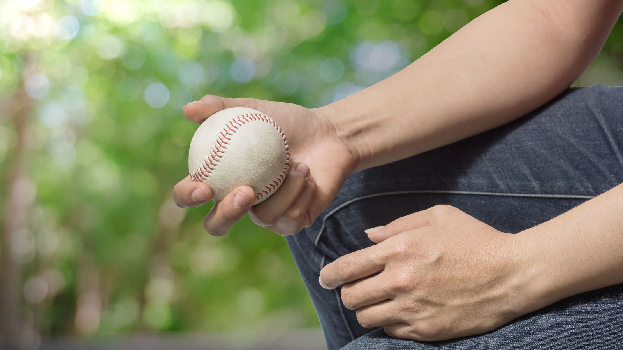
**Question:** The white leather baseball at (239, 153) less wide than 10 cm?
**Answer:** yes

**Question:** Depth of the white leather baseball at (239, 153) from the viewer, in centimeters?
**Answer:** 50.4 cm

